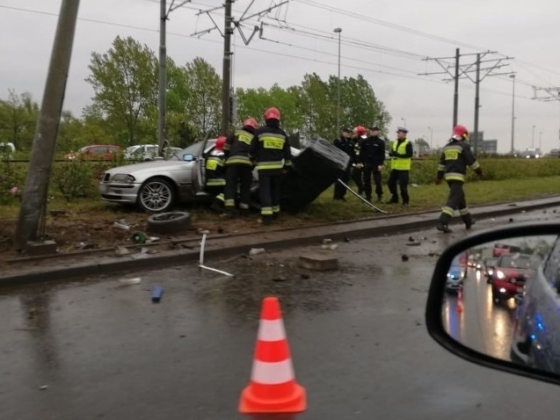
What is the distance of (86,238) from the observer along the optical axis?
8.72 m

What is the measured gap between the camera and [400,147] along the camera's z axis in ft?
42.2

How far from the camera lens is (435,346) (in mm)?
4483

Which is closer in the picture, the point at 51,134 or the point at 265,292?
the point at 265,292

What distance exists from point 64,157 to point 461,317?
12.4m

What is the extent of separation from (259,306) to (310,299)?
1.94 ft

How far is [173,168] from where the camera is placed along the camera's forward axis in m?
11.1

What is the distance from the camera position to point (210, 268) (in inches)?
299

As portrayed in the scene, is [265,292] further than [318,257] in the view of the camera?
No

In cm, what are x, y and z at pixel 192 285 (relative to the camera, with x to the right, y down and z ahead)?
(-102, 88, 673)

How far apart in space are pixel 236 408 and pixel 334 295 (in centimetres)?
290

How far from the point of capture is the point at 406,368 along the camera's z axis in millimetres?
4027

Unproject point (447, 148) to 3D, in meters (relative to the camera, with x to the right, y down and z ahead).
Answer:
(3.03, -1.10, 10.36)

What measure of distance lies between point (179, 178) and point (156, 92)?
28.9 metres

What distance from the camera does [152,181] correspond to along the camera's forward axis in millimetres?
10908

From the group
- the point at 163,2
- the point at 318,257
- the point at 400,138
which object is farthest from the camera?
the point at 163,2

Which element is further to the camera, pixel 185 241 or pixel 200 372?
pixel 185 241

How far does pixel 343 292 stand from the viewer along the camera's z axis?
6.37 meters

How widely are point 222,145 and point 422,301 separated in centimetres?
599

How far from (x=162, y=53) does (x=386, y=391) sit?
1743 centimetres

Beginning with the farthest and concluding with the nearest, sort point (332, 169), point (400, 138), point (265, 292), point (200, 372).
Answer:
point (400, 138)
point (332, 169)
point (265, 292)
point (200, 372)

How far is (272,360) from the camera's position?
3.34 metres

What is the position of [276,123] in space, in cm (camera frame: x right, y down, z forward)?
(-6, -153, 1016)
